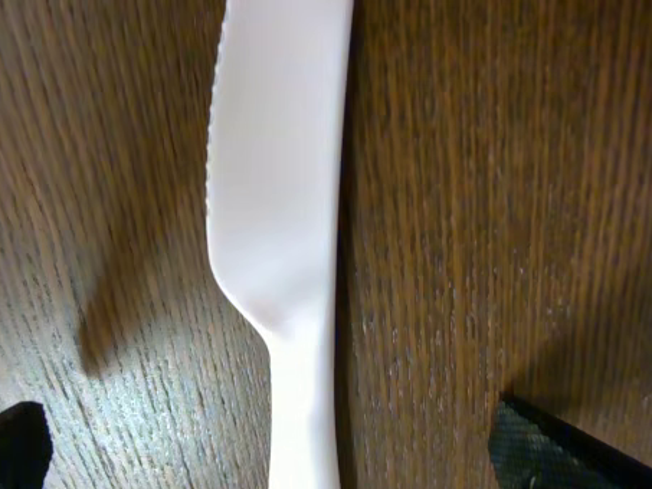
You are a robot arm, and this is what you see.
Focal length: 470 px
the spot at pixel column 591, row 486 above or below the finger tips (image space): Below.
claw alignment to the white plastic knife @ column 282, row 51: 0.2 centimeters right / 7.0 centimeters up.
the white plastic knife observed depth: 7.0 centimeters.
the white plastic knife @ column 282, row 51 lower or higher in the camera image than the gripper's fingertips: Higher.
